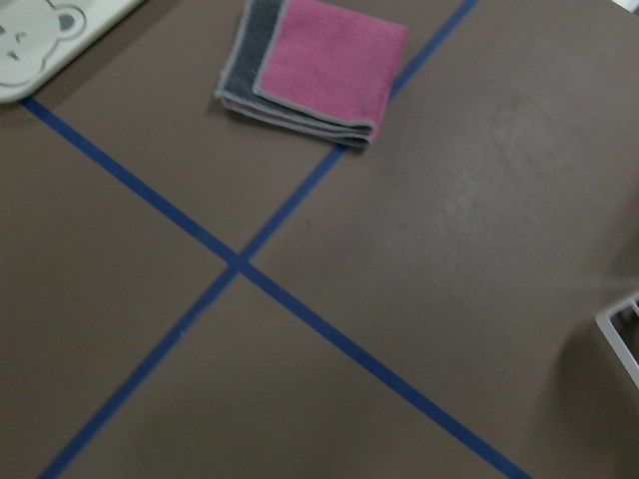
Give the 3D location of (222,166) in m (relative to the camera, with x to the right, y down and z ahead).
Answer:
(-0.077, -0.057, 0.363)

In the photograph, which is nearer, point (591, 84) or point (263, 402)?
point (263, 402)

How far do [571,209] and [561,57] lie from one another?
5.49 inches

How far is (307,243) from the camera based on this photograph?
351 millimetres

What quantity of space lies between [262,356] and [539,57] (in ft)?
1.13

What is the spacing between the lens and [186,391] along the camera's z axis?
322 millimetres

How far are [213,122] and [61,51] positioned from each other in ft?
0.46

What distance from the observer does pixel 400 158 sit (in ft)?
1.22

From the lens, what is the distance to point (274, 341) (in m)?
0.33

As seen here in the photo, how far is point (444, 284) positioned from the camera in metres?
0.35

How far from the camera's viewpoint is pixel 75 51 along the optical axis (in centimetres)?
38.1

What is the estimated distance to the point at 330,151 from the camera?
37.0cm

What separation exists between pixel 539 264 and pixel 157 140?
0.32 metres

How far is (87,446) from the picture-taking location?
1.019ft

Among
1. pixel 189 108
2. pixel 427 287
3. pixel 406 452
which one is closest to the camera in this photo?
pixel 406 452

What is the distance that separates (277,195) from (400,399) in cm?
17.7

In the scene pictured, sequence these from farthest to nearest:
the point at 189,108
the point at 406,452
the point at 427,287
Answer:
1. the point at 189,108
2. the point at 427,287
3. the point at 406,452

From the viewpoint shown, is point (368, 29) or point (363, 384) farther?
point (368, 29)

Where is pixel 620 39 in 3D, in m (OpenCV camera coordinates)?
(0.268, -0.177, 0.408)

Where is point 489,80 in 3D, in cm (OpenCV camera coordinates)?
(14.5, -13.5, 39.3)

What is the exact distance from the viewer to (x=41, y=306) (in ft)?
1.09

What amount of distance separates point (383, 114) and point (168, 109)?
0.18 m

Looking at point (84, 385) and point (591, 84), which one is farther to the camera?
point (591, 84)
